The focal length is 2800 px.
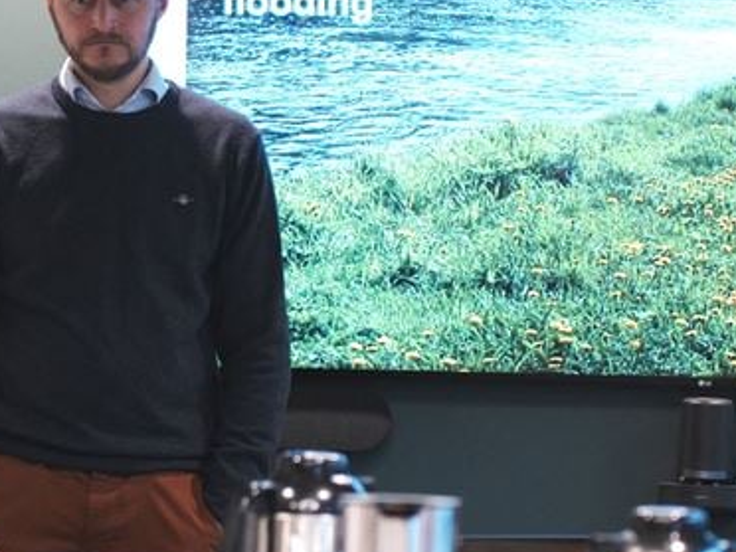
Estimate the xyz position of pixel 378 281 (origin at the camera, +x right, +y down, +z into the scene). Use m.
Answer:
(0.02, 0.01, 6.32)

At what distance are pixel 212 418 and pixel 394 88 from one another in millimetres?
1047

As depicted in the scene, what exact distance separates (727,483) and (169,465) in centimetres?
136

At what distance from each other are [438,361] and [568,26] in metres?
0.81

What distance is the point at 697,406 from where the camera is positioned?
6.21m

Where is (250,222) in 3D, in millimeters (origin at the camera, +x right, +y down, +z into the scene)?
(-240, -109, 5705)

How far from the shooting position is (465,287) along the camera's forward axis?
20.7 ft

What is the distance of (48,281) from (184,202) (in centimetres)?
32

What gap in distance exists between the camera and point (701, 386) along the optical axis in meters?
6.31

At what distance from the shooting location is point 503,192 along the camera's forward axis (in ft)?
20.7

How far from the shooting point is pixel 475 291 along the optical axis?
6302mm

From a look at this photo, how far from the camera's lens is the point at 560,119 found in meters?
6.32

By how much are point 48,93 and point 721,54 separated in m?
1.58

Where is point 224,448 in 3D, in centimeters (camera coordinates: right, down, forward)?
(-29, 35, 563)

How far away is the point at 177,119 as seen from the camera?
5.70 metres

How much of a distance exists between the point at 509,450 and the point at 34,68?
1.39m

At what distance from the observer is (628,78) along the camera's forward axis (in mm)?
6321

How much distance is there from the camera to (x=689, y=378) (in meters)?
6.30
